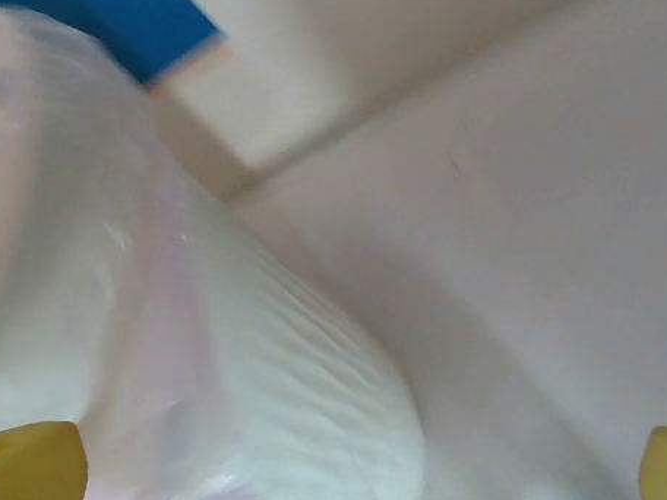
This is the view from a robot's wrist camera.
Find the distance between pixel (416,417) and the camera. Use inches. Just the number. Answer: 14.0
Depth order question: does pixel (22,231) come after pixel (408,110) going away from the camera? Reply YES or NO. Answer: NO.
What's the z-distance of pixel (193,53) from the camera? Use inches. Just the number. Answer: 17.8
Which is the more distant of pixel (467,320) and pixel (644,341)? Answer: pixel (467,320)
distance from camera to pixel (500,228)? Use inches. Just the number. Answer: 15.8
